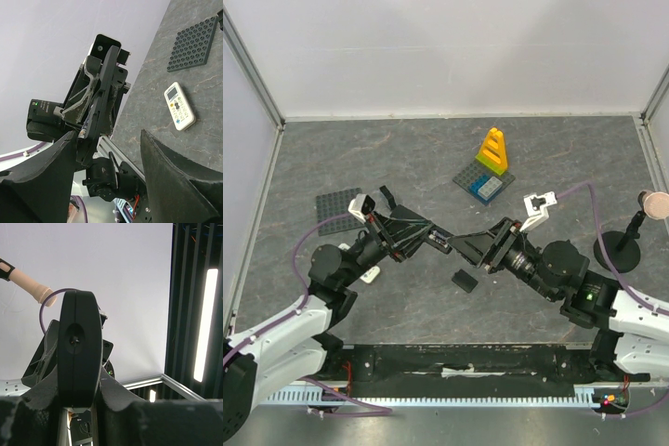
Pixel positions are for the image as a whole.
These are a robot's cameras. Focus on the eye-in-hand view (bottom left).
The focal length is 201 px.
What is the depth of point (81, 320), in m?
0.078
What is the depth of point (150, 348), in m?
0.994
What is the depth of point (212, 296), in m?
2.010
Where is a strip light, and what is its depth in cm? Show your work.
Position in the image: (206, 325)
Edge pixels: (197, 380), (213, 269)
Apparent size = sqrt((213 - 197)**2 + (380 - 269)**2) = 112 px
Real size ~ 120.0 cm
Depth = focal length * real size / apparent size = 201 * 120.0 / 112 = 215.4 cm
